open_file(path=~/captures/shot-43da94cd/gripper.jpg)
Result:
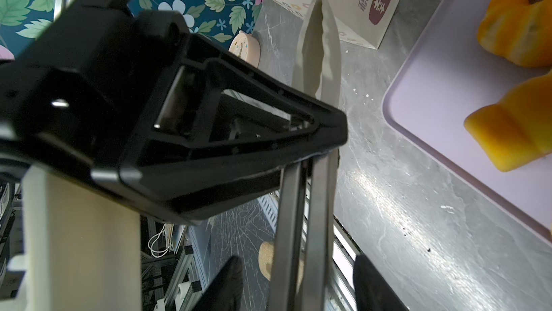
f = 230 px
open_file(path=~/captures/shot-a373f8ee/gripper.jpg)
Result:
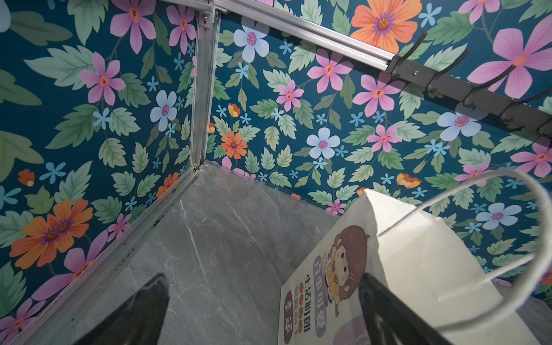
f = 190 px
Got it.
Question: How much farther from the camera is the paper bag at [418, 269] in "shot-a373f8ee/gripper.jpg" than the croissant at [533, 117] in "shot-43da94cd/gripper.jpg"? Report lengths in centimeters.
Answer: 7.8 cm

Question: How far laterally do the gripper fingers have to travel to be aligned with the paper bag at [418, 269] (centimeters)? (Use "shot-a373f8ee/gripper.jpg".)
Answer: 19.7 cm right

